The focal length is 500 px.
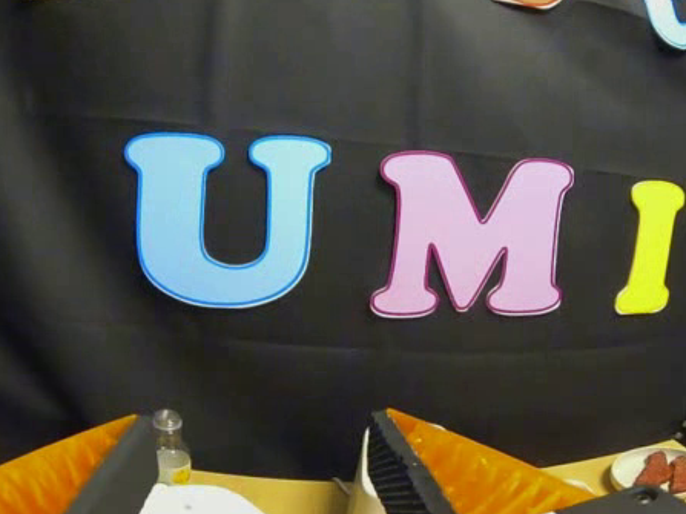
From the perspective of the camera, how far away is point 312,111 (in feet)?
2.464

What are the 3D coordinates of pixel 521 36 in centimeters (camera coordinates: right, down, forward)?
(35.3, -44.8, 79.5)

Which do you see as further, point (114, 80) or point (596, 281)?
point (596, 281)

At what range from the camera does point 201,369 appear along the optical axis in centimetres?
76.5

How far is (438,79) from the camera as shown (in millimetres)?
779

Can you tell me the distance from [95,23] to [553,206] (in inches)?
34.90

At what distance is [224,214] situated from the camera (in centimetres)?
74.4

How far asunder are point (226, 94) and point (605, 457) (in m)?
1.045

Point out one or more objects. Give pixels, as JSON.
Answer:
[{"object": "little bottle", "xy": [169, 445]}, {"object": "small plate", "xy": [660, 471]}]

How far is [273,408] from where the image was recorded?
79.4 cm

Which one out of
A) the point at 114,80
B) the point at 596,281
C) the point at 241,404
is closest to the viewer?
the point at 114,80

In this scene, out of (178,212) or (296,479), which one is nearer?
(178,212)

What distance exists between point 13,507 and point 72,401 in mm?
801

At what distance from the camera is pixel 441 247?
806mm

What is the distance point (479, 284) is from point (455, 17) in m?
0.535

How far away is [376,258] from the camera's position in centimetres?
79.3

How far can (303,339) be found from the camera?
31.02 inches

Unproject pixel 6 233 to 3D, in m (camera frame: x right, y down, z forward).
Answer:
(-0.555, -0.028, 0.680)
